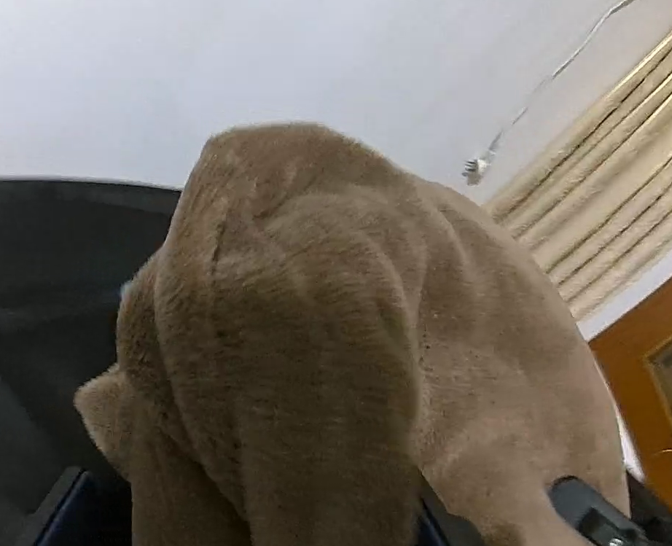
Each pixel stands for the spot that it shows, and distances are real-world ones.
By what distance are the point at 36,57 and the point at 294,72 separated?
434mm

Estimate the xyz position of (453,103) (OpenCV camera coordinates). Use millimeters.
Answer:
(264, -367, 900)

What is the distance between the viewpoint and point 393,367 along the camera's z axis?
0.087 meters

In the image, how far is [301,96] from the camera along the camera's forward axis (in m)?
0.787

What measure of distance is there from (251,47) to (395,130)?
356 millimetres

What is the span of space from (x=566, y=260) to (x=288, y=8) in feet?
2.578

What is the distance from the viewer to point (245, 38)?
66.7cm

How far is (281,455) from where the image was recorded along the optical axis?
0.264 ft

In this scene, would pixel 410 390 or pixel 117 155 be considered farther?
pixel 117 155

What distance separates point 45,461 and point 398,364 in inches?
7.54

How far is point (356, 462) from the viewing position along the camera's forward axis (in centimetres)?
8.1

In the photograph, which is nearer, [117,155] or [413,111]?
[117,155]

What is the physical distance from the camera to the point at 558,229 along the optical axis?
98.3 cm

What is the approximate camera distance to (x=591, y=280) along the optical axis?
3.031 feet

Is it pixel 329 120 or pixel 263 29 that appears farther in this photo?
pixel 329 120

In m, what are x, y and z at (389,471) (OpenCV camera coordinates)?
(0.012, 0.038, 0.082)

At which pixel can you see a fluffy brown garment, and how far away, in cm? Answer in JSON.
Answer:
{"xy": [320, 308], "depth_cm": 8.6}

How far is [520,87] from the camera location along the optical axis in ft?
2.960
